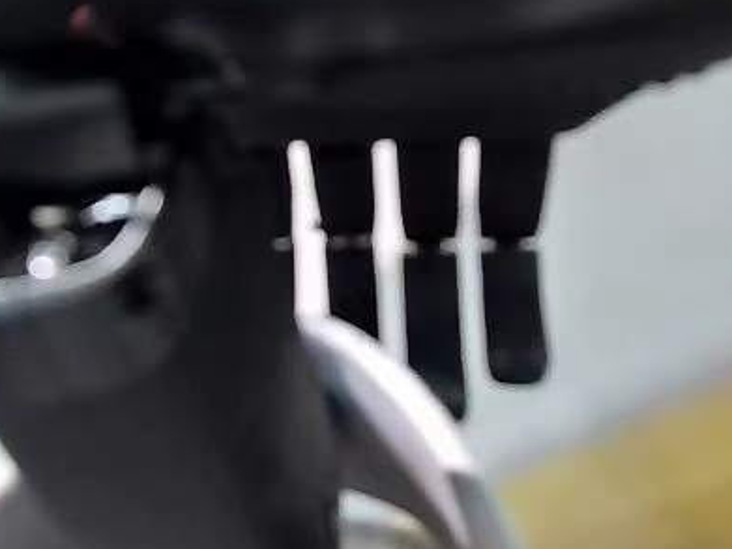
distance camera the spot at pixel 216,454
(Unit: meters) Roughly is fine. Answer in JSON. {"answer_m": 0.07}
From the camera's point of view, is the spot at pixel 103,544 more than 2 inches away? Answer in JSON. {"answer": true}
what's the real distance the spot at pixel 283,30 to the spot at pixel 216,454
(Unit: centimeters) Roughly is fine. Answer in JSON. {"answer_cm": 5}
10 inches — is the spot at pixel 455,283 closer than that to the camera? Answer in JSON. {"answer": true}
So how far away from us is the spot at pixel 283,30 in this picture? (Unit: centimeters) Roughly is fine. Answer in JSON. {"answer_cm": 5}
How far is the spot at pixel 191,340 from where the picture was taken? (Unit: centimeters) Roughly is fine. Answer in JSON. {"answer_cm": 6}
